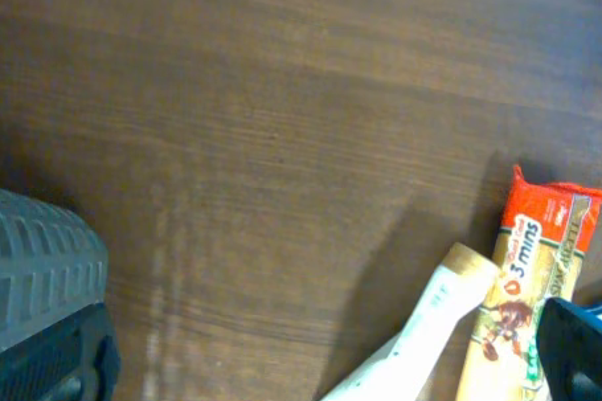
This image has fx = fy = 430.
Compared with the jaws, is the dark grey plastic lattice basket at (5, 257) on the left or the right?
left
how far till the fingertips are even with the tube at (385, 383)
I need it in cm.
18.7
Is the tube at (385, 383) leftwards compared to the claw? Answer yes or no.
No.
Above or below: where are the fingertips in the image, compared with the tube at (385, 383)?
Above.
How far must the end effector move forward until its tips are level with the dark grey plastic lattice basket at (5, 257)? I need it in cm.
10.5
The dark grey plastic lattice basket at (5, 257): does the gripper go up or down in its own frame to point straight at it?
down
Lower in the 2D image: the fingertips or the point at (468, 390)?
The point at (468, 390).
